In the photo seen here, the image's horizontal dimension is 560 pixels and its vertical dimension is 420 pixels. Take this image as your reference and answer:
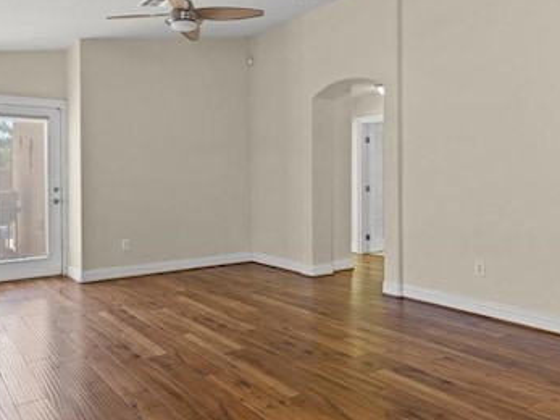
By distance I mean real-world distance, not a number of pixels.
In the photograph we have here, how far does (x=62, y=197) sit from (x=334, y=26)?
3.65 meters

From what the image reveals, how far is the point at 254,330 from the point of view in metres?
3.96

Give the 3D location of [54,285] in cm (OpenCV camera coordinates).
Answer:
(-249, 82, 535)

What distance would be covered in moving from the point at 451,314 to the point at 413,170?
1322mm

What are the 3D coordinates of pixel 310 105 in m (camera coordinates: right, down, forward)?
(0.33, -1.21, 5.91)

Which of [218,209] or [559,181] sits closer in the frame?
[559,181]

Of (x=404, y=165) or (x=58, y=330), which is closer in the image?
(x=58, y=330)

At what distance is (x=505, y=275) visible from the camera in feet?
14.3

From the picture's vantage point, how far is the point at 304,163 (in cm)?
604

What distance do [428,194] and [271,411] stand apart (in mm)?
2845

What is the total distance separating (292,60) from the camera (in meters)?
6.08

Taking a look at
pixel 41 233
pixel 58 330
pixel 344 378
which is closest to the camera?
pixel 344 378

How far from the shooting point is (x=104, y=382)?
2.91 m

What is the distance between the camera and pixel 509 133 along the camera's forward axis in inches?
169

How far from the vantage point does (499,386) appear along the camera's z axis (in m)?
3.08

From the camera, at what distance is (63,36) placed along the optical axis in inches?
199

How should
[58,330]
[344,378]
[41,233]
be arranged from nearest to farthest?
1. [344,378]
2. [58,330]
3. [41,233]

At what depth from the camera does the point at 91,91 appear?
5.44 meters

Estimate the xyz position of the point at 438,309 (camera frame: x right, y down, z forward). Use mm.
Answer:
(1341, 851, 4688)

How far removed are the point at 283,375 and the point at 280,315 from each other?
4.17 ft

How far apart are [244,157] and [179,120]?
41.1 inches

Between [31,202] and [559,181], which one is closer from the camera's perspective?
[559,181]

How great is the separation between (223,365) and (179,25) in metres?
2.58
